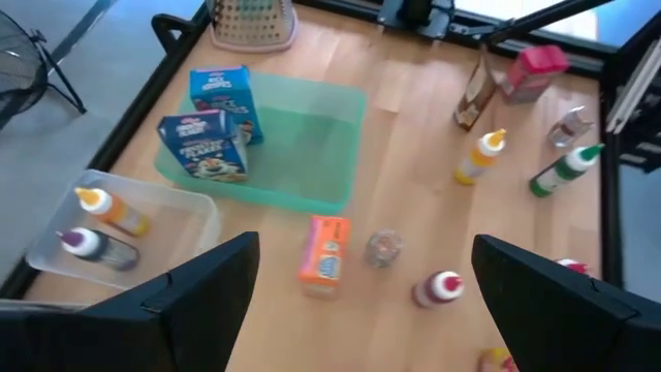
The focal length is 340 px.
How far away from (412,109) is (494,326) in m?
0.34

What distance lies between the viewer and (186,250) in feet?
1.47

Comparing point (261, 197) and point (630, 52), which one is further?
point (630, 52)

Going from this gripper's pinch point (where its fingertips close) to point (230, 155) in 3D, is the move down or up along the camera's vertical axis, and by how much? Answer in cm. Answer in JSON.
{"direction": "up", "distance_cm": 6.2}

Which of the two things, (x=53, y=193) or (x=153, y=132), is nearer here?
(x=153, y=132)

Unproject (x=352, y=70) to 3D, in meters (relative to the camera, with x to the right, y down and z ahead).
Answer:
(0.033, -0.207, 0.584)

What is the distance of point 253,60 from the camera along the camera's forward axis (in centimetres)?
58.6

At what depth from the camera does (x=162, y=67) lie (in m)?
0.55

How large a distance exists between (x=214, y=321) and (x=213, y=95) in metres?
0.38

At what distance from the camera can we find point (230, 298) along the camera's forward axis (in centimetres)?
8.5

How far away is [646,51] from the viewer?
0.52 meters

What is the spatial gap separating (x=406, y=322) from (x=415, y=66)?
0.43 meters

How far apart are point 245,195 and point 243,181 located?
0.05 m

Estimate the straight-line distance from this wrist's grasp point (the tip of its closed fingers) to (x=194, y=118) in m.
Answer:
0.33

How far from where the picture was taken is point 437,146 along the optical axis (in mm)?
528

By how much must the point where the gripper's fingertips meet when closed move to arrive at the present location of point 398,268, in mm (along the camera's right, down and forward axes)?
(76, 87, 339)

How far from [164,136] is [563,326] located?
395 mm

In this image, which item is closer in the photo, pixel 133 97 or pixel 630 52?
pixel 630 52

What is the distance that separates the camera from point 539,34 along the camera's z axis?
61.1 cm

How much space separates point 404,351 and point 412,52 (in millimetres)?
495

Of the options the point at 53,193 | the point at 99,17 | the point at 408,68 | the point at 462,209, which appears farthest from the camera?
the point at 99,17

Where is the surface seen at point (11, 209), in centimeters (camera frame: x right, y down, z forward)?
(-127.2, 7.9, 130.8)

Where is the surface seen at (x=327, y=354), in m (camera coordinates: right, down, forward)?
(-0.007, 0.201, 0.403)

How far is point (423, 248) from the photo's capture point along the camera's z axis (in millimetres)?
461

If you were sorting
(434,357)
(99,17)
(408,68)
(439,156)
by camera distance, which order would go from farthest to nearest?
1. (99,17)
2. (408,68)
3. (439,156)
4. (434,357)

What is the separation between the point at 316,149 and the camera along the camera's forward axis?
0.52 meters

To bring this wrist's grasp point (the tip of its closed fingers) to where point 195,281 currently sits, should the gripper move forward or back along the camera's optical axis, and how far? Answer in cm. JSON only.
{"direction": "back", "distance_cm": 3.9}
